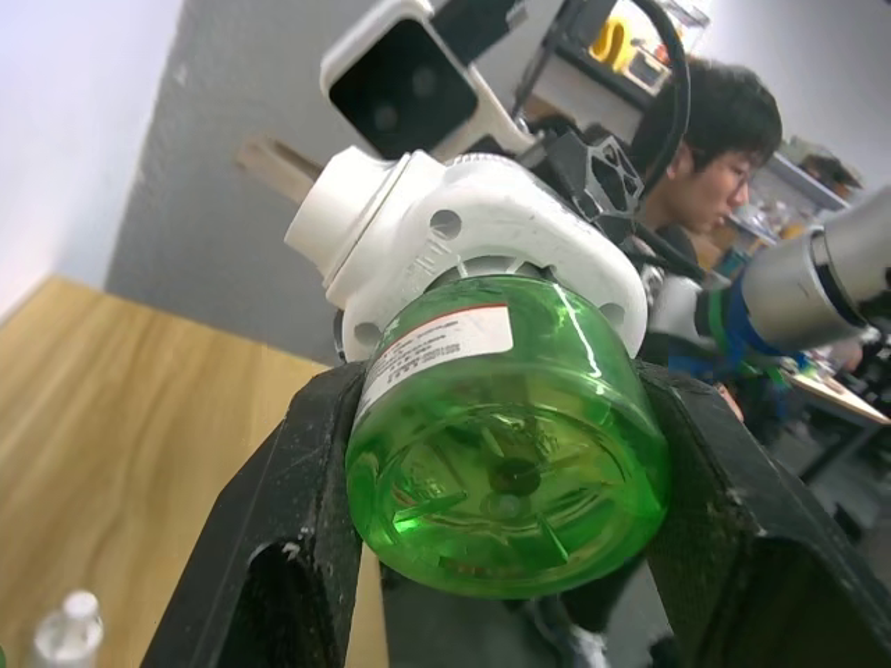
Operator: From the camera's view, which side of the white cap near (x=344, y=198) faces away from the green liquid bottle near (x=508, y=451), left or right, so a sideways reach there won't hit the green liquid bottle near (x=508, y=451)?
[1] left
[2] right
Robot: [1] left
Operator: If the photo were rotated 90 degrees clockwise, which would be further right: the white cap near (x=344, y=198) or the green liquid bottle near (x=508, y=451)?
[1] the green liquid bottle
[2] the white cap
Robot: [2] the white cap
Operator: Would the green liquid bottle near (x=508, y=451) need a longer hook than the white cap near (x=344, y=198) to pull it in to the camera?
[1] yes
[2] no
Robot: [2] no
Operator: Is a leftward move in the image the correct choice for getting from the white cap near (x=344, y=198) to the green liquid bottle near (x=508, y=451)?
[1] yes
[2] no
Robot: [2] no
